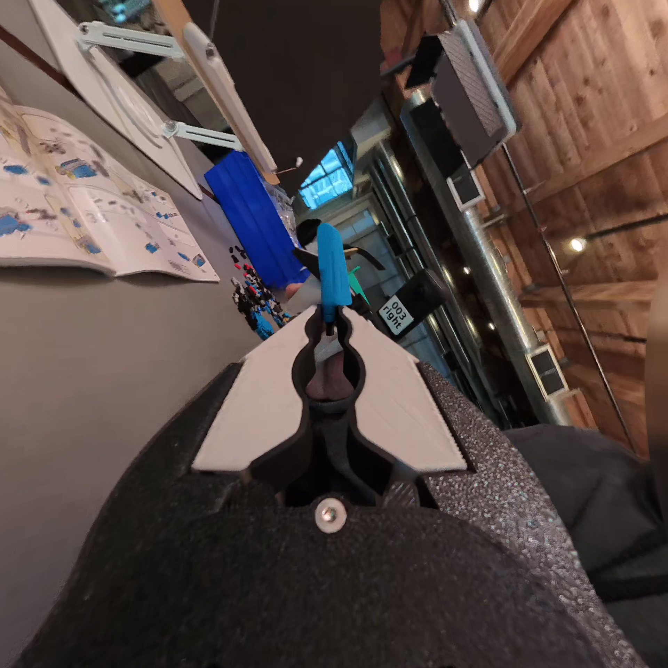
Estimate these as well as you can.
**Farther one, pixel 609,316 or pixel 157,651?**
Pixel 609,316

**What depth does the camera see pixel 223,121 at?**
3.99 meters

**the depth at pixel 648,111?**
2.06 meters

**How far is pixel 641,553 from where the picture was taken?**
0.24 meters

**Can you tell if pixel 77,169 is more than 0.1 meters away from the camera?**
Yep

